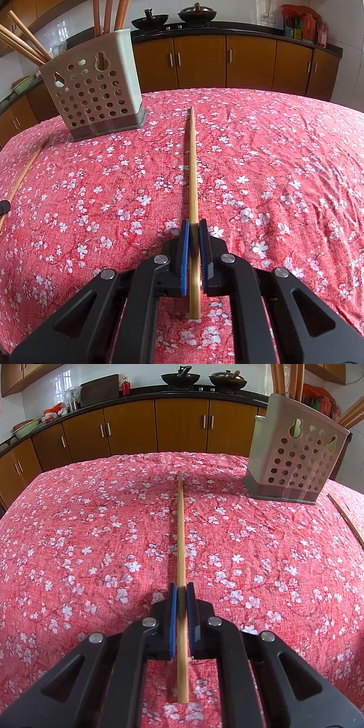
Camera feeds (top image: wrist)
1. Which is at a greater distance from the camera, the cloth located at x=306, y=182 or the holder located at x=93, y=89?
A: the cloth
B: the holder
B
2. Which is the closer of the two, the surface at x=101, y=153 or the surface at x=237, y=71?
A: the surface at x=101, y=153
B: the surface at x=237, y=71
A
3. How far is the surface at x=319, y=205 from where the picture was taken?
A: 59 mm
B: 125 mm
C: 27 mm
B
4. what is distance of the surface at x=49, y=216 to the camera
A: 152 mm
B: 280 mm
A
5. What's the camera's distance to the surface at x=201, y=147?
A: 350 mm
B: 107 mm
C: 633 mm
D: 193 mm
D
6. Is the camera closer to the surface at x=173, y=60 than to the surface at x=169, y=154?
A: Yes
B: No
B
